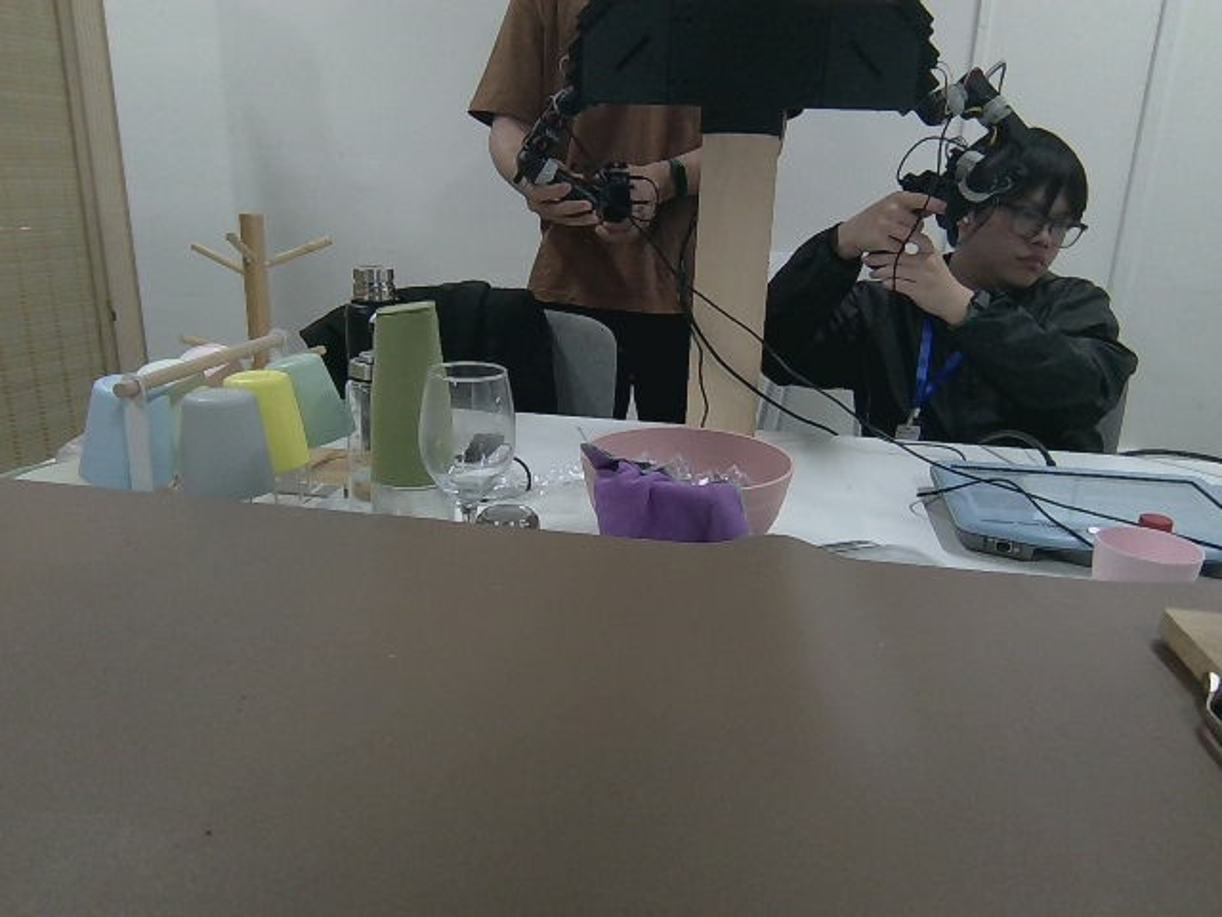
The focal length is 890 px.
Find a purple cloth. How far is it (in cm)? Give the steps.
Pixel: (638, 501)
Edge pixels: (595, 492), (743, 511)
Size in the image = √((743 − 595)² + (511 − 492)²) = 149 px
Real size ≈ 12.2 cm
Distance = focal length × real size ÷ size in the image = 890 × 12.2 ÷ 149 = 72.9 cm
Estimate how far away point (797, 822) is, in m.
0.35
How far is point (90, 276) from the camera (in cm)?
175.7
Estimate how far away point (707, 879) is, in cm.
31.6
